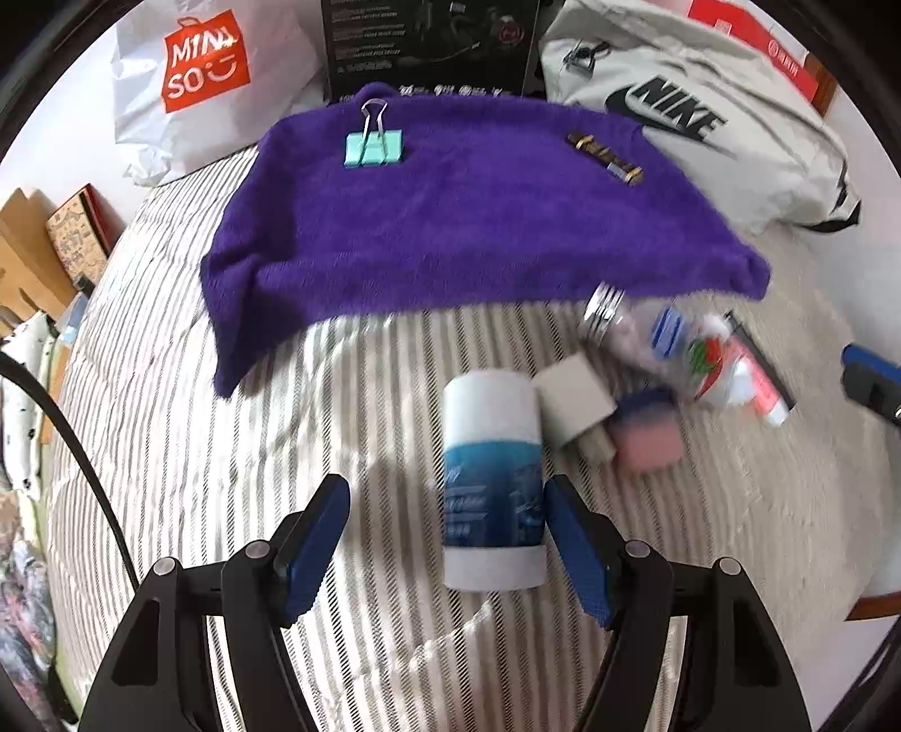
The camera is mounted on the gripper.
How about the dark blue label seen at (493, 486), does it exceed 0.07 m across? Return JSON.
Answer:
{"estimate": false}
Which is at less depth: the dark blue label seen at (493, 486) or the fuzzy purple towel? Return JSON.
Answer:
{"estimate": "dark blue label"}
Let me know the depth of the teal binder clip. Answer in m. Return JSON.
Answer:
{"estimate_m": 0.209}
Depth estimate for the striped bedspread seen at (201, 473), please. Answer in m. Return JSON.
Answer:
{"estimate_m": 0.134}
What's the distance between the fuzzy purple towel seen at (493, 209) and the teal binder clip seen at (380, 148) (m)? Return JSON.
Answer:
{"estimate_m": 0.103}
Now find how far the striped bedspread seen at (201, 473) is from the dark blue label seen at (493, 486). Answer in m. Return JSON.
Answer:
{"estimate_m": 0.136}
